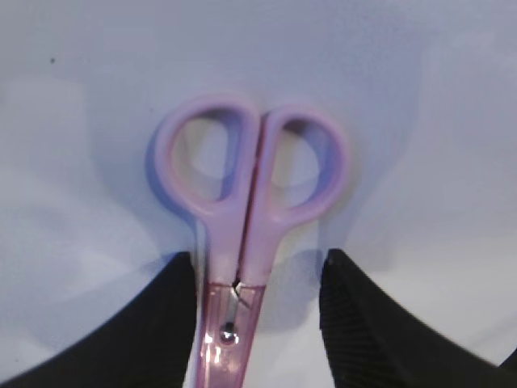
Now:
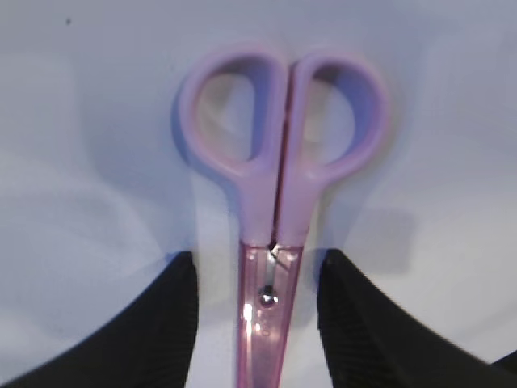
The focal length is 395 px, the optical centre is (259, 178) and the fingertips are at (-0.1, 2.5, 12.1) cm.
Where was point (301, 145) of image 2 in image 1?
[268, 190]
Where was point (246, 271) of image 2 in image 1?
[208, 307]
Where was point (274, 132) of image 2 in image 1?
[243, 178]
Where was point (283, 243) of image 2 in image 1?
[246, 282]
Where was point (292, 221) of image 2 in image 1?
[256, 261]
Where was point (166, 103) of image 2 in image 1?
[141, 145]
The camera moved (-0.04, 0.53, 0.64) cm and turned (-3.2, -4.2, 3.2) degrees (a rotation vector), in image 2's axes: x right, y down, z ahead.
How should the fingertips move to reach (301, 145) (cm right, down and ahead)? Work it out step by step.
Same point in image 1: (268, 190)
Lens distortion: small
Without the rotation = (268, 190) rotated by (3.2, 4.2, -3.2) degrees = (297, 167)
Disparity in y = 167 - 145 = 22 px
Pixels from centre = 167 - 178 = -11 px
Depth = (focal length · move down - pixels from centre · move ahead) / disparity = (395 · 0.53 - (-11) · 0.64) / 22 = (209.35 - (-7.04)) / 22 = 216.39 / 22 = 9.8 cm
Right of the camera = (x - centre x) · depth / focal length = (301 - 259) · 9.8 / 395 = 1.0 cm
Down from the camera = (y - centre y) · depth / focal length = (145 - 178) · 9.8 / 395 = -0.8 cm
Offset = (right, down, depth) - fingertips = (1.0, -0.8, 9.8) - (-0.1, 2.5, 12.1) = (1.1, -3.3, -2.3) cm
Is that point where the fingertips would close? no
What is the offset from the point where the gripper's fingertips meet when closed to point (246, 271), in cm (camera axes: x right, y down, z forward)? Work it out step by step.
Same point in image 1: (208, 307)
Lens distortion: small, but the shift is too small to rely on once the turn is undone
Estimated depth ≈ 11.8 cm
Right of the camera = (x - centre x) · depth / focal length = (246 - 259) · 11.8 / 395 = -0.4 cm
Down from the camera = (y - centre y) · depth / focal length = (271 - 178) · 11.8 / 395 = 2.8 cm
Offset = (right, down, depth) - fingertips = (-0.4, 2.8, 11.8) - (-0.1, 2.5, 12.1) = (-0.3, 0.3, -0.3) cm
Is that point where the fingertips would close? yes
